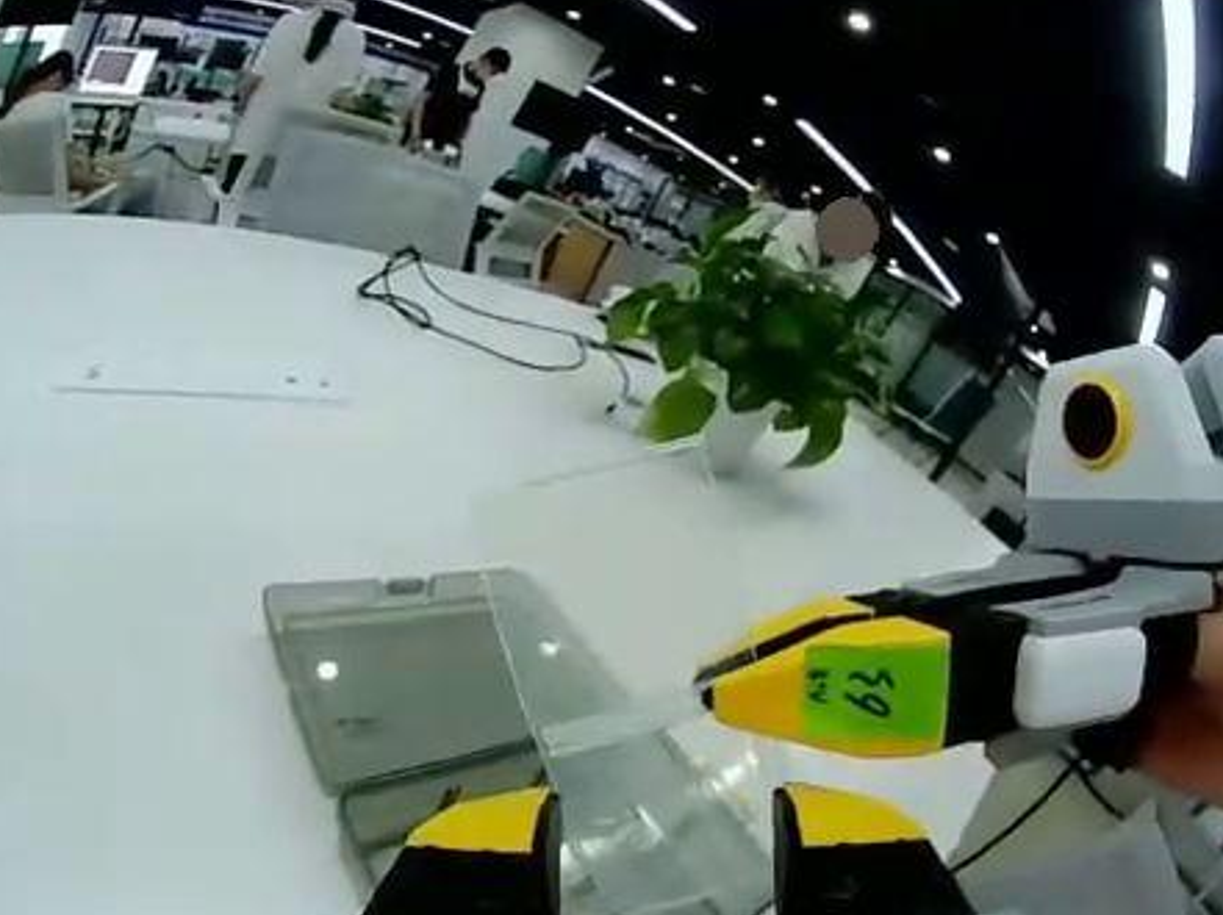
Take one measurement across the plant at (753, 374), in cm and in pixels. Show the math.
True span ≈ 27.9 cm
Endpoints: (679, 279), (820, 461)
Span in pixels = √((820 − 679)² + (461 − 279)²) = 230 px
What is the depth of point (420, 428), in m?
0.485
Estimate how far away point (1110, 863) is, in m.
0.220
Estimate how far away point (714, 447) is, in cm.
70.9
